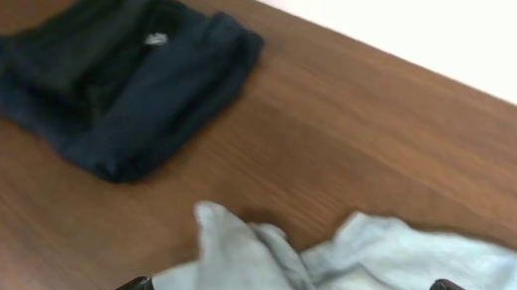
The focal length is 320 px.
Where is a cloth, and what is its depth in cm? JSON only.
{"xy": [114, 78], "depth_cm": 34.0}
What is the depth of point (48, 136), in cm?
32.2
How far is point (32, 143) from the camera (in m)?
0.37
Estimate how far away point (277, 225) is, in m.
0.30
